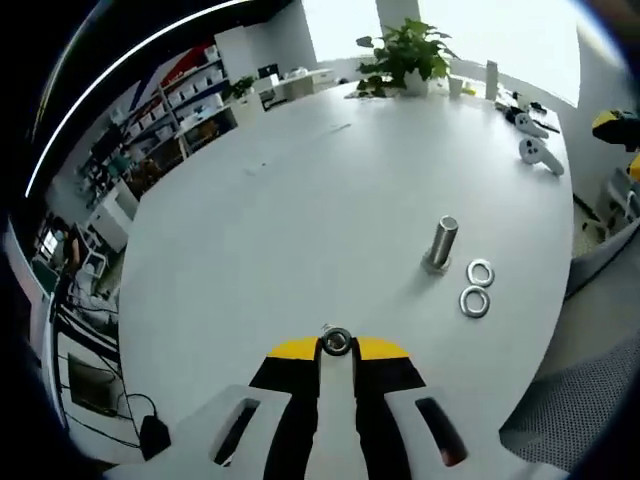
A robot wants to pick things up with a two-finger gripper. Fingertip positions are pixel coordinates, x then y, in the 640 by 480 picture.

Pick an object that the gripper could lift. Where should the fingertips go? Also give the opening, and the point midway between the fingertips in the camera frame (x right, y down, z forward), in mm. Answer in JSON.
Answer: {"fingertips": [[417, 238], [466, 252]], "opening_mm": 53, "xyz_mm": [106, 1, 187]}

